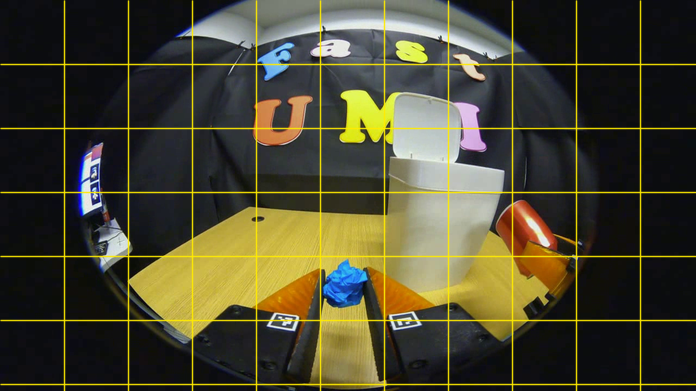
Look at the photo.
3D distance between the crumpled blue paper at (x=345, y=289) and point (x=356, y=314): 7.3 inches
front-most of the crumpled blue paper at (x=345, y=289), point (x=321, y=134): The crumpled blue paper at (x=345, y=289)
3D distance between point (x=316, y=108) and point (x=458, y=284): 34.0 inches
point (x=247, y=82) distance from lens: 24.2 inches
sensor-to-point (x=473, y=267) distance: 12.8 inches
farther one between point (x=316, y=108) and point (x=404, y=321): Point (x=316, y=108)
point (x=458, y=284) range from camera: 10.9 inches
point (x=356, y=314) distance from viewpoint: 9.2 inches
